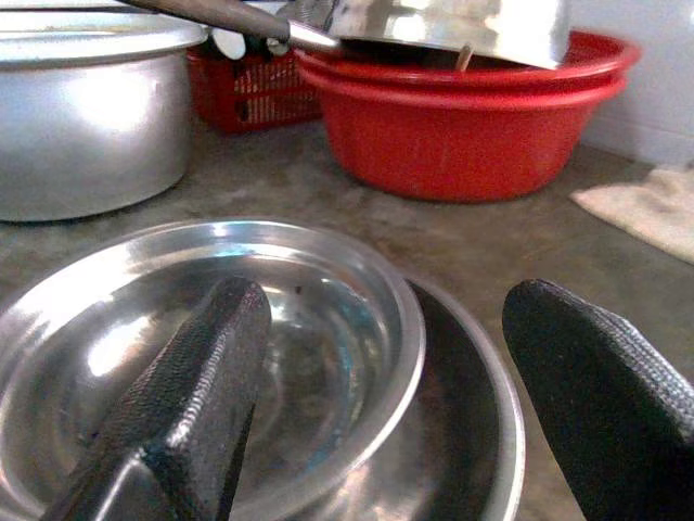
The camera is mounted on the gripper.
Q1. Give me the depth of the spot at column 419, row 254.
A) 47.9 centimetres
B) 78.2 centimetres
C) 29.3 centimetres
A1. C

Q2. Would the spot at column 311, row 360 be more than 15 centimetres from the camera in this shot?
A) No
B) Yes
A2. B

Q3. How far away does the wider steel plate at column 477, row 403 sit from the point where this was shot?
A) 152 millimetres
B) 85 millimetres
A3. A

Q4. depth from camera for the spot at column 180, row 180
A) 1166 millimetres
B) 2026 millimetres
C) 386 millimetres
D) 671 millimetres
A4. C

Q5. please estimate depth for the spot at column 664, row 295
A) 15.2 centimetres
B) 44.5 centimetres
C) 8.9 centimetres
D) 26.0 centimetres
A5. D

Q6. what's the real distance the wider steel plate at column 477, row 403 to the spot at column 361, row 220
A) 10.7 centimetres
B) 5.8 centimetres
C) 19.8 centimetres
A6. C

